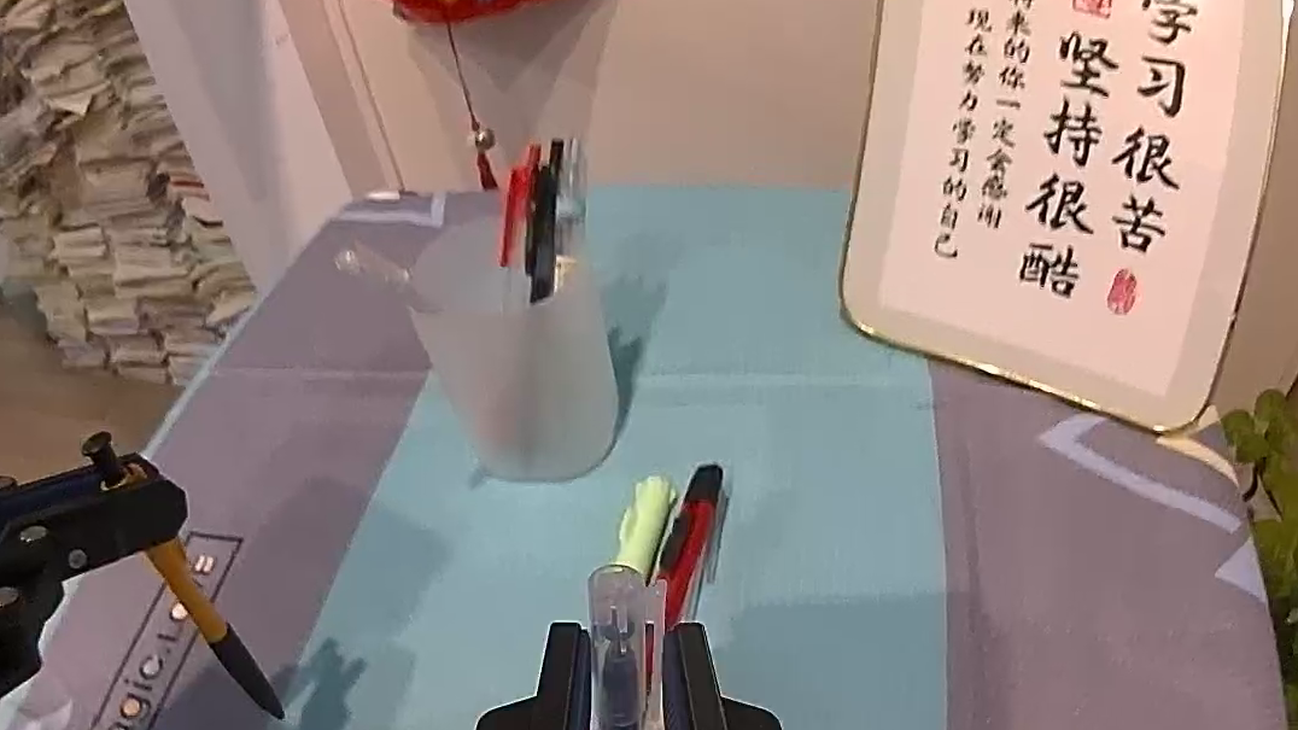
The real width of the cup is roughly 69 mm.
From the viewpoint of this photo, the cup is 279 mm away.
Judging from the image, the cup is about 116 mm long.
